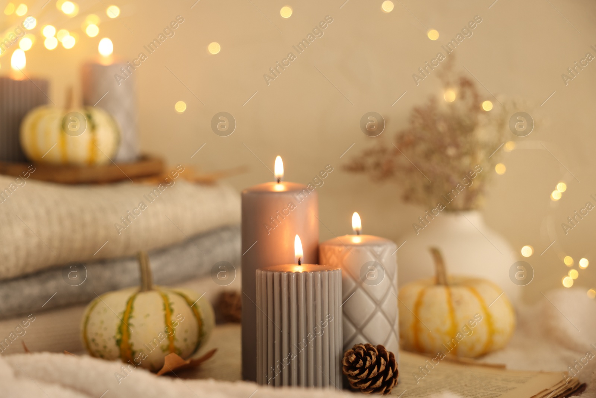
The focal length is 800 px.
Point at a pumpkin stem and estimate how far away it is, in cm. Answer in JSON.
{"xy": [145, 271], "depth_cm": 69.3}
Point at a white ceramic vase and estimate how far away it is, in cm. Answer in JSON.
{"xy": [459, 251], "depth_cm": 87.4}
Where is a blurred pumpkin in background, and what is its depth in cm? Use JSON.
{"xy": [146, 322], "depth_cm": 66.9}
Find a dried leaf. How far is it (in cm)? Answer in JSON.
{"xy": [182, 363], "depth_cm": 66.3}
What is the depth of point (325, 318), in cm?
60.7
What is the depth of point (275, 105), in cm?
103.5
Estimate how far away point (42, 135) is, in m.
0.788
